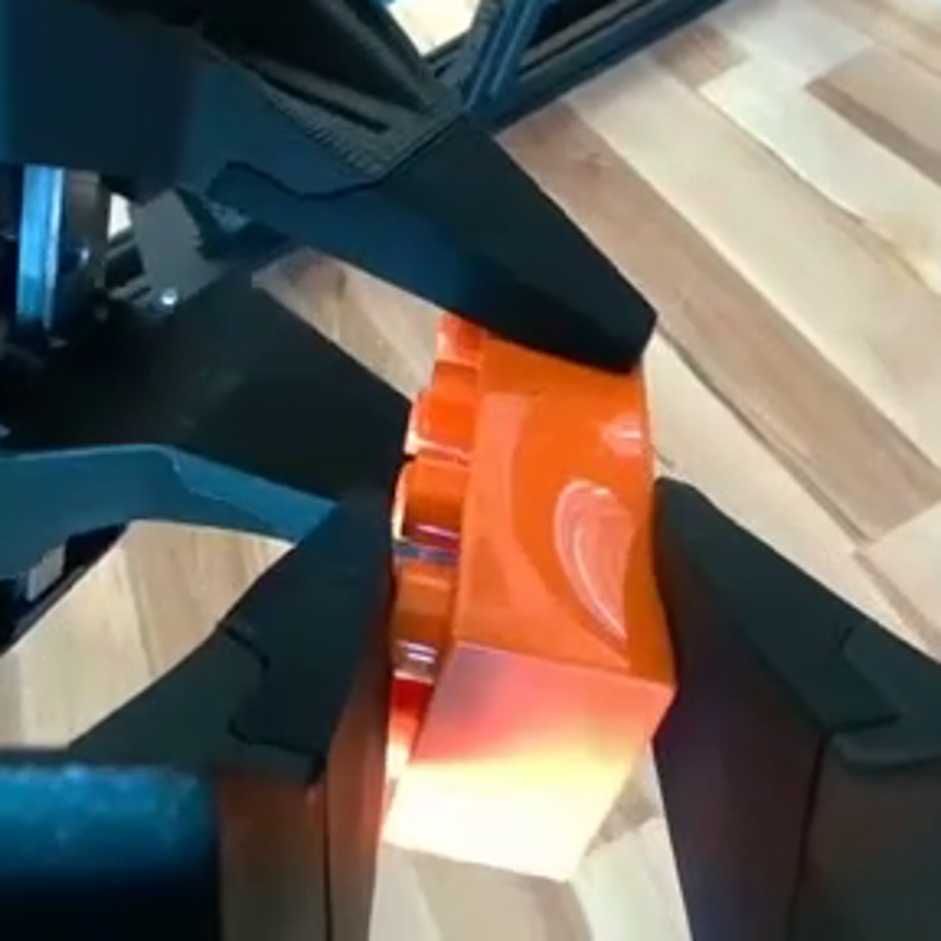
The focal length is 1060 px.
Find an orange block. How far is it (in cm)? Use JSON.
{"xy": [534, 677], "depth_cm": 8.7}
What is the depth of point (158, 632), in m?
0.438
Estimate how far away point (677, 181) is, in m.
0.492
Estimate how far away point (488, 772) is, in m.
0.094
